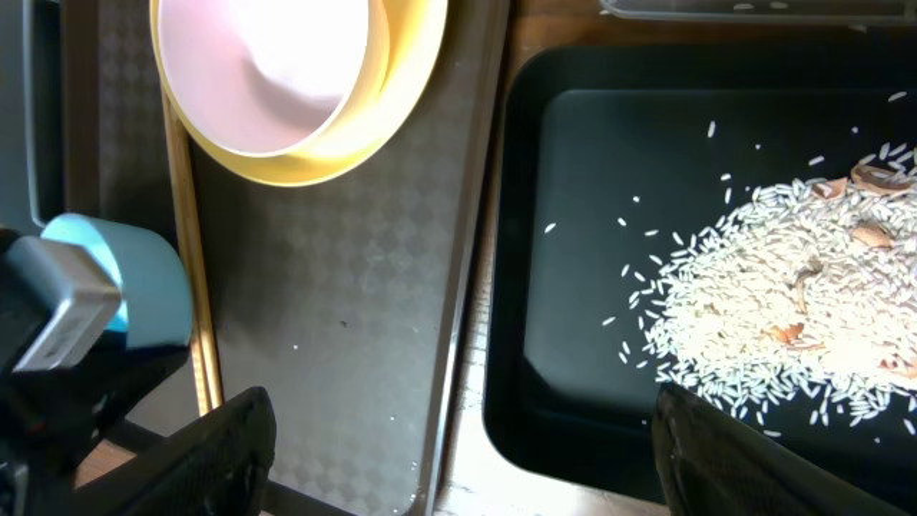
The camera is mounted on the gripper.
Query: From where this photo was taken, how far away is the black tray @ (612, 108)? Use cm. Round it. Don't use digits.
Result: Twenty-two centimetres
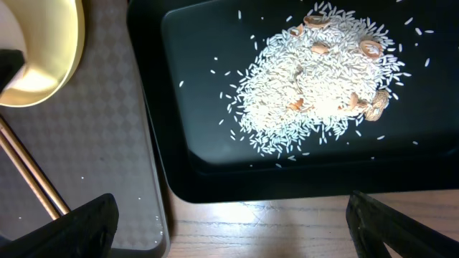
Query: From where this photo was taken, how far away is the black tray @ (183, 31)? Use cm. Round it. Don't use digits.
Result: Twenty-two centimetres
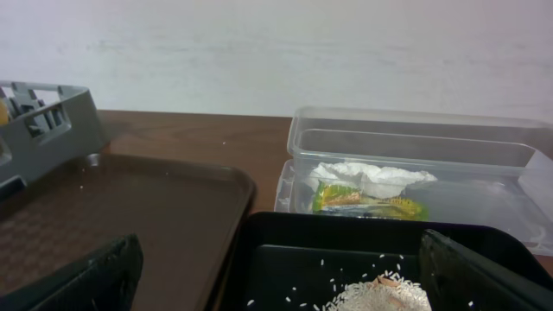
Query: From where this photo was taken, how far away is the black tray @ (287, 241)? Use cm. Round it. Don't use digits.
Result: Thirty-one centimetres
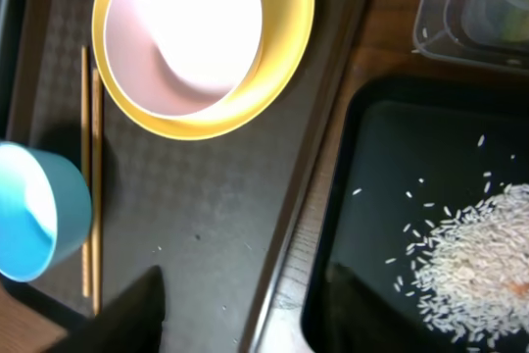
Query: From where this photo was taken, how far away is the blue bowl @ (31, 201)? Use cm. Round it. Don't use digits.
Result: Thirty-three centimetres
